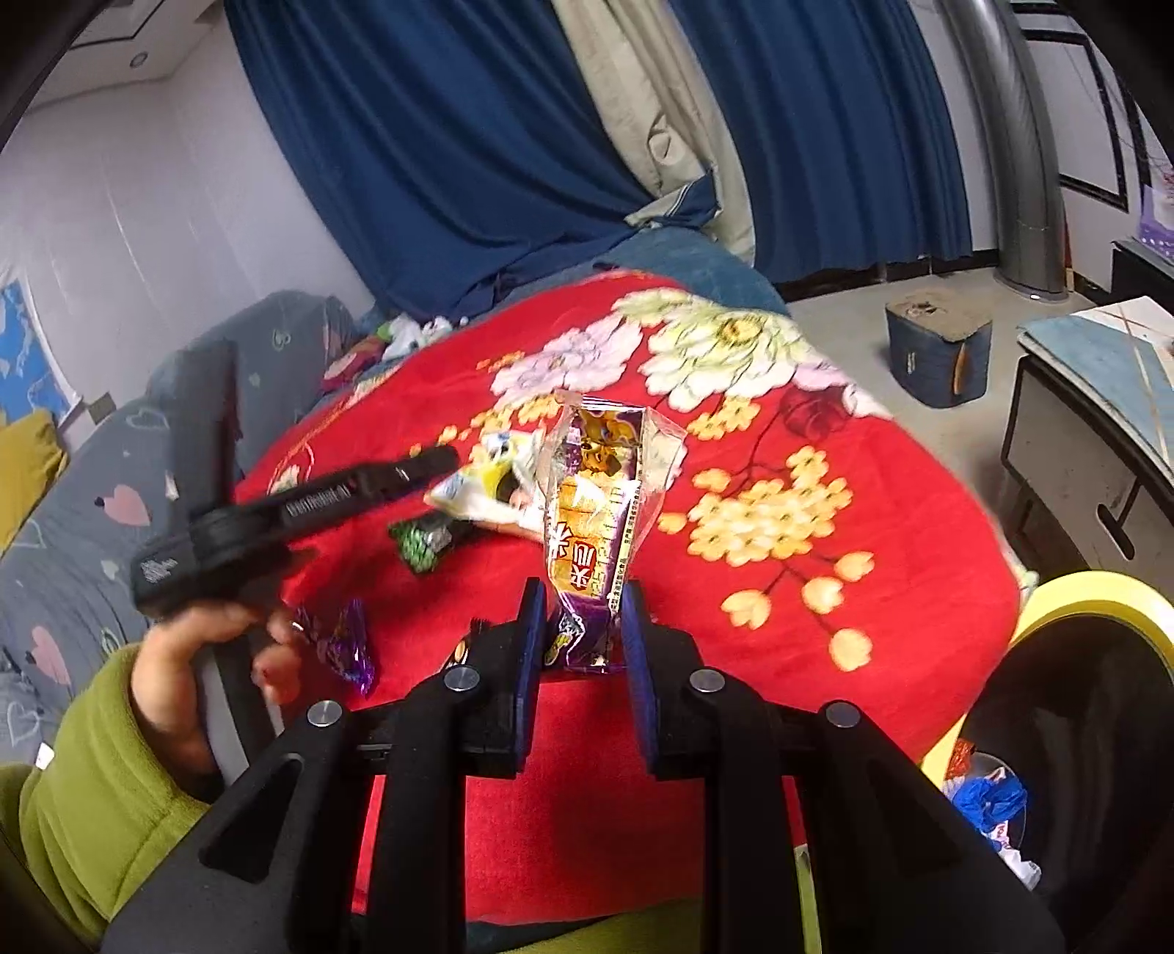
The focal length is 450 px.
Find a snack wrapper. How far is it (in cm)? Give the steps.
Position in the image: (609, 461)
Edges: (558, 668), (625, 405)
Size in the image = √((625 - 558)² + (668 - 405)²) = 271 px
Actual size ≈ 7.3 cm
Distance from the camera = focal length × actual size / size in the image = 450 × 7.3 / 271 = 12.1 cm
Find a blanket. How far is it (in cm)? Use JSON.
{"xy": [825, 561], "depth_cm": 17.7}
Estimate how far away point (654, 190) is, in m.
1.332
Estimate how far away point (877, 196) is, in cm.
126.5
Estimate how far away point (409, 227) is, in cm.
136.8
